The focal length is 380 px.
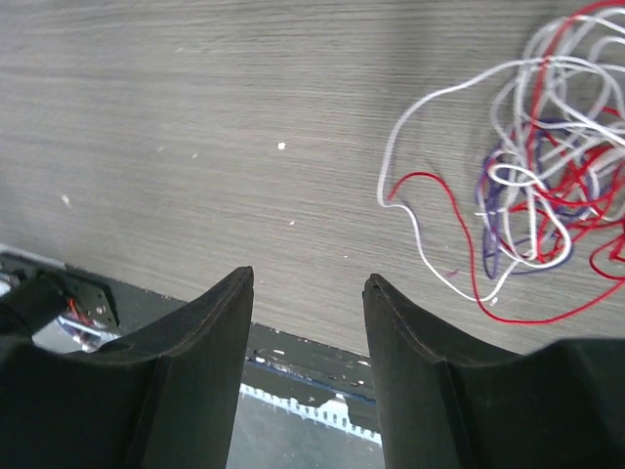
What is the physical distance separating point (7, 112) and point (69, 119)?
8.5cm

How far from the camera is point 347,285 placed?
12.33 inches

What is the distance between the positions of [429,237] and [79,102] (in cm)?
30.8

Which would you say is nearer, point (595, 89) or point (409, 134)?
point (595, 89)

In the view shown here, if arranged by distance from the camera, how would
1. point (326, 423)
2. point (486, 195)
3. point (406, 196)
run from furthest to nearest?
point (326, 423), point (406, 196), point (486, 195)

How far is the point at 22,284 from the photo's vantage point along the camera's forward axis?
0.47 meters

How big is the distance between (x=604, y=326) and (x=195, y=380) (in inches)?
10.75

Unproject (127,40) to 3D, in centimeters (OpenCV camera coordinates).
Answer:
(-13.5, -14.0, 27.4)

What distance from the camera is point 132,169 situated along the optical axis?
1.116ft

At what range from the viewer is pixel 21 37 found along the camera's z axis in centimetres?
31.0

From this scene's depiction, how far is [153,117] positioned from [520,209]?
272mm

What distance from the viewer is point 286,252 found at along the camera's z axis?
0.32 m

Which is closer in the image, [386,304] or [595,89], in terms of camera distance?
[386,304]

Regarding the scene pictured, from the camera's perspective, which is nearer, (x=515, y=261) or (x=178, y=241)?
(x=515, y=261)

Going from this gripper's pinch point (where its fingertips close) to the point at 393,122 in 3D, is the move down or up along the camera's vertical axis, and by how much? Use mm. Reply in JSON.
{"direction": "up", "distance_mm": 86}

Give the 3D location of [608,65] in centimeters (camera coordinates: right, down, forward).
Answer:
(14.0, -8.0, 18.0)

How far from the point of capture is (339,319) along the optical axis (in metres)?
0.34

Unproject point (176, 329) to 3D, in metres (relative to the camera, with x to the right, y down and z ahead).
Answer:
(-0.031, 0.022, 0.086)

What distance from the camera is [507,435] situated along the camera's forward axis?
4.7 cm

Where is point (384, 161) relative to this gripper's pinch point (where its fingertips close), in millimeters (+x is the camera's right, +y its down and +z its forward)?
(48, -65, 97)

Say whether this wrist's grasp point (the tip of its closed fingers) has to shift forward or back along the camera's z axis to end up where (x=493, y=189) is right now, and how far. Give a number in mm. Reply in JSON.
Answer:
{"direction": "forward", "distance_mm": 68}

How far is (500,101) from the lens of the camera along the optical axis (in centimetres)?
20.4

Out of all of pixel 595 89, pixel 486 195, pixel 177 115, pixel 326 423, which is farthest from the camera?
pixel 326 423

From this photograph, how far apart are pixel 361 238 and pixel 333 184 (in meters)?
0.05

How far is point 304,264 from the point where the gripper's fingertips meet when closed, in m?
0.17

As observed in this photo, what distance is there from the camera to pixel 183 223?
351mm
